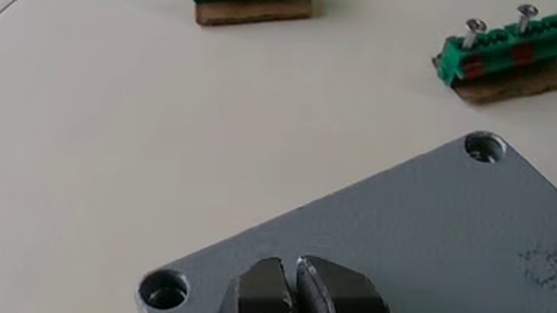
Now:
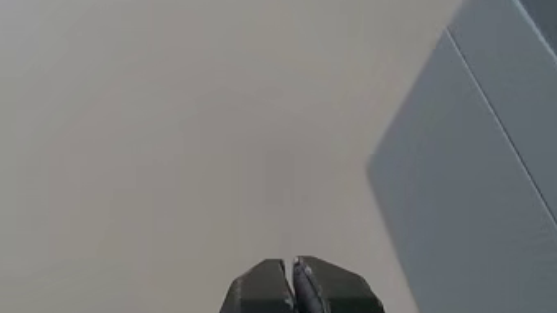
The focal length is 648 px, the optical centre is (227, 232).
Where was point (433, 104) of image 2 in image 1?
out of view
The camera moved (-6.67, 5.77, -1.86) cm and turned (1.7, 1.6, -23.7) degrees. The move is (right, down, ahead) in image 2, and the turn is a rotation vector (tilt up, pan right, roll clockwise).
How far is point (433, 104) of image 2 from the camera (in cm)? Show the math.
Same point in image 1: out of view, so can't triangulate
Estimated depth: about 13.7 cm
